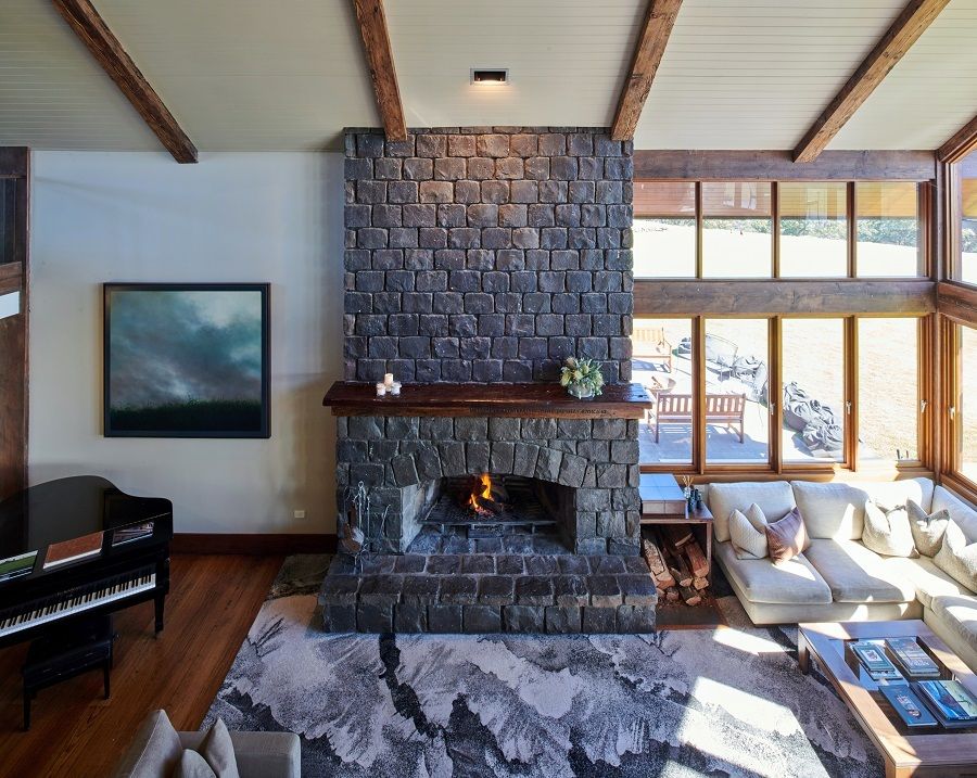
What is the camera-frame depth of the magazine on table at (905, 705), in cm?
427.3
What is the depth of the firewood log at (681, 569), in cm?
628.9
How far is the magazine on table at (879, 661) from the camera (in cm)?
466.0
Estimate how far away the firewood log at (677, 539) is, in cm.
659.0
